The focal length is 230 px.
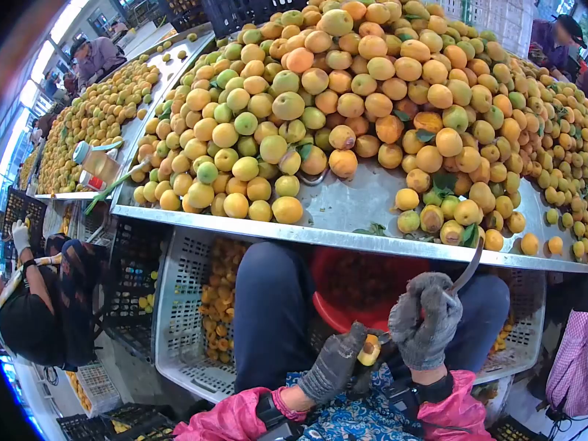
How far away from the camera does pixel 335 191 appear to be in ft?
1.396

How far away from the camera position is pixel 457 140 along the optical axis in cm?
28.2

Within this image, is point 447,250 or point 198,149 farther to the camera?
point 198,149

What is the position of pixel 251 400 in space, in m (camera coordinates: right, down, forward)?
(-0.071, 0.252, 0.245)

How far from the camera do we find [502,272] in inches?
22.61

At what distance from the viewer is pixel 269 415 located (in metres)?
0.234

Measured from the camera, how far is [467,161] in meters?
0.294

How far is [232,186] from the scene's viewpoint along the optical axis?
41.7cm

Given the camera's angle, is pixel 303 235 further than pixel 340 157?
No

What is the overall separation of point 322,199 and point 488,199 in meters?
0.319

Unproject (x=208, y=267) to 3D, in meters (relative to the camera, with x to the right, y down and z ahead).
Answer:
(-0.341, 0.177, 0.838)

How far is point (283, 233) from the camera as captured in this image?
36.1cm

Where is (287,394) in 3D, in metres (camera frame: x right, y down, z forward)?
(-0.018, 0.239, 0.247)

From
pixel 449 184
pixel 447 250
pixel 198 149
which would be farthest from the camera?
pixel 198 149

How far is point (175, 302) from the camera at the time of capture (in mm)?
647

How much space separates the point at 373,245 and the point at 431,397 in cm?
25.2

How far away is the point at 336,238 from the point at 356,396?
272 millimetres

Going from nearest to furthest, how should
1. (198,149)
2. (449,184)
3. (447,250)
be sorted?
(447,250) → (449,184) → (198,149)

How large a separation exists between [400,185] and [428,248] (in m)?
0.153

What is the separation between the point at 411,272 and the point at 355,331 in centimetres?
53.4

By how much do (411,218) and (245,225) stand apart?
0.931 feet

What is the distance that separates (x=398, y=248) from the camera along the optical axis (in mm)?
320
